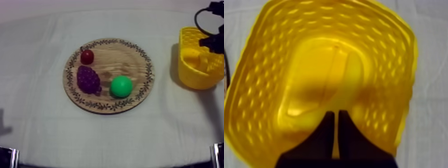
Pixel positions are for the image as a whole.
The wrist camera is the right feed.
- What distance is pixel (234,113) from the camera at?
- About 16.8 cm.
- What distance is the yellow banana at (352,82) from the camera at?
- About 26.6 cm.
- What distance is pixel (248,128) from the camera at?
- About 18.8 cm.
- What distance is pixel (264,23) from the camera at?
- About 18.1 cm.
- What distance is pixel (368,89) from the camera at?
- About 26.2 cm.
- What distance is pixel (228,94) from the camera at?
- About 15.6 cm.
